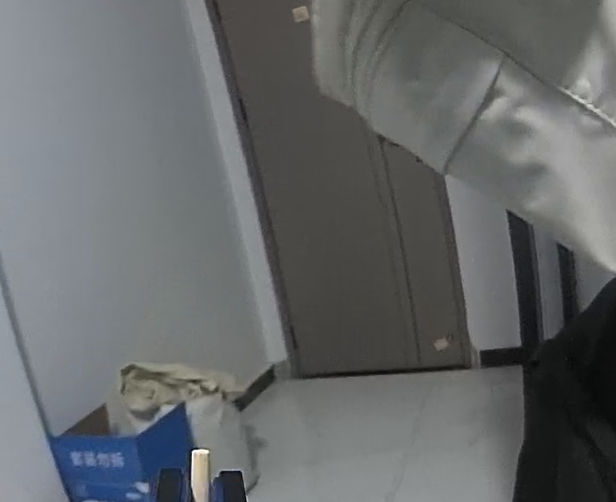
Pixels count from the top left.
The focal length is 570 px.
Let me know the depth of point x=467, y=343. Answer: about 2.35 metres
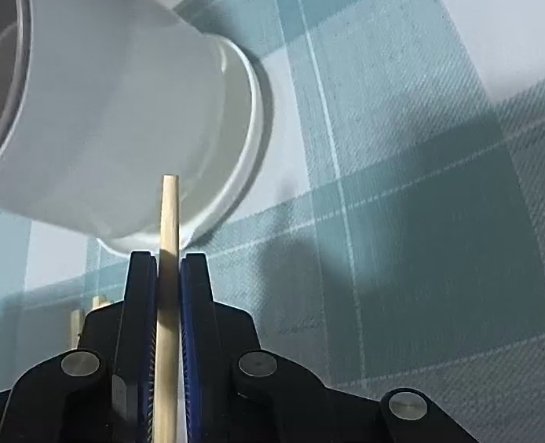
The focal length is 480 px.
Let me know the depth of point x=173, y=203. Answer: about 0.13 metres
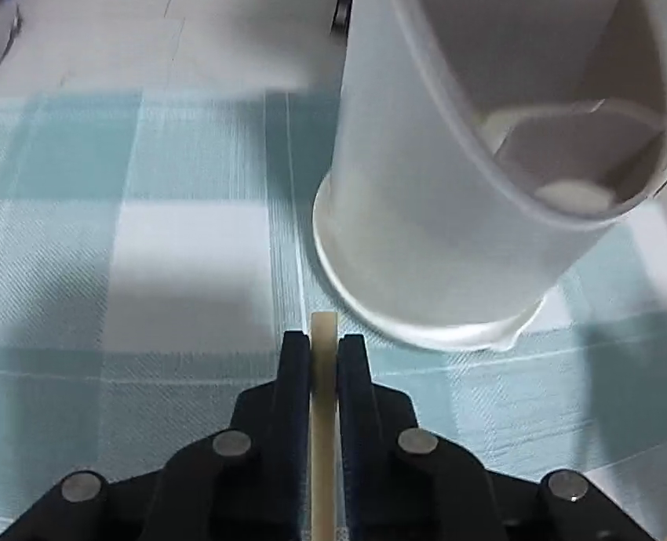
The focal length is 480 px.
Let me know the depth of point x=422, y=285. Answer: about 0.18 metres
